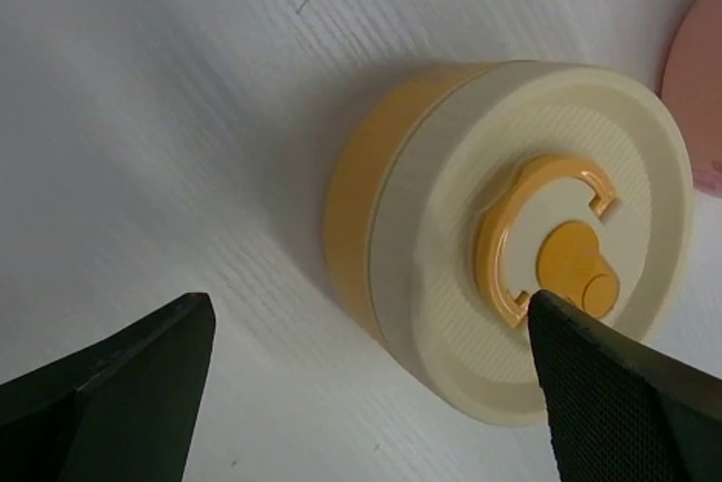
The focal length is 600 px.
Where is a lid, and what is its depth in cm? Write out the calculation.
Location: (544, 176)
Endpoints: (385, 343), (670, 117)
Size in the image = √((670 − 385)² + (343 − 117)²) = 364 px
True size ≈ 11.6 cm
Distance from the camera = focal length × true size / size in the image = 600 × 11.6 / 364 = 19.1 cm
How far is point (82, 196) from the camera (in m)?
0.18
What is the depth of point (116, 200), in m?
0.18
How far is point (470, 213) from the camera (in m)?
0.17
